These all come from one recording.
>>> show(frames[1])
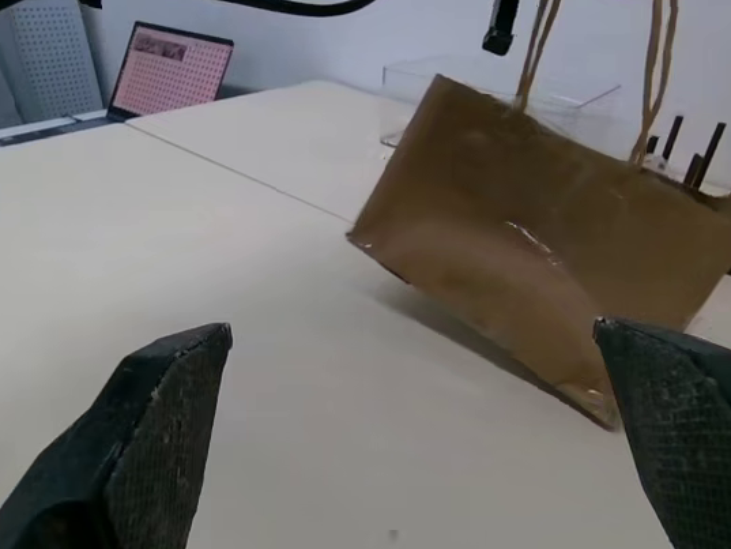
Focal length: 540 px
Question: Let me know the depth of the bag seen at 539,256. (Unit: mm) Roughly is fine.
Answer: Roughly 305mm

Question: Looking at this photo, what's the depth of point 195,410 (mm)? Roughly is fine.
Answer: Roughly 83mm

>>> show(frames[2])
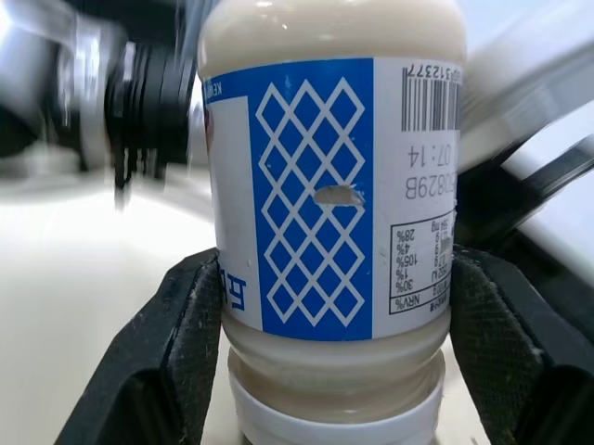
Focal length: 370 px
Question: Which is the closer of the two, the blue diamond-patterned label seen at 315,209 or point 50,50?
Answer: The blue diamond-patterned label seen at 315,209

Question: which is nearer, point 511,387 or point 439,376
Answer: Point 511,387

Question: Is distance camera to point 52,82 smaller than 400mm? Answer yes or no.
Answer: Yes

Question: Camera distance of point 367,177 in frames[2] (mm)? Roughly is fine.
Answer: Roughly 66mm

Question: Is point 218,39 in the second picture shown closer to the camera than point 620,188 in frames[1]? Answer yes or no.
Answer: Yes

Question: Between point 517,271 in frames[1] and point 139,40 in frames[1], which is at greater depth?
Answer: Point 139,40 in frames[1]

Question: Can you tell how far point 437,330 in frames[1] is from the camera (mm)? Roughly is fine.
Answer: Roughly 347mm

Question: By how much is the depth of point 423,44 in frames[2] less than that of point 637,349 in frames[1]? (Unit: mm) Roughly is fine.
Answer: 25mm

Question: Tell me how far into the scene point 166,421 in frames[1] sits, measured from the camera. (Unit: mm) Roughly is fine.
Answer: Roughly 71mm

